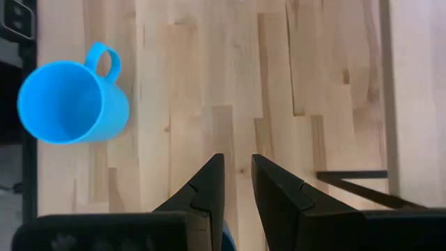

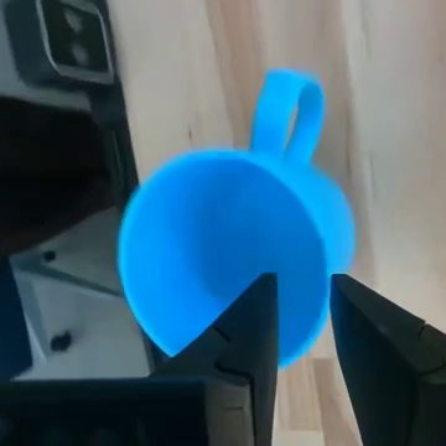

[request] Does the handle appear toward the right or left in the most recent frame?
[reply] Right
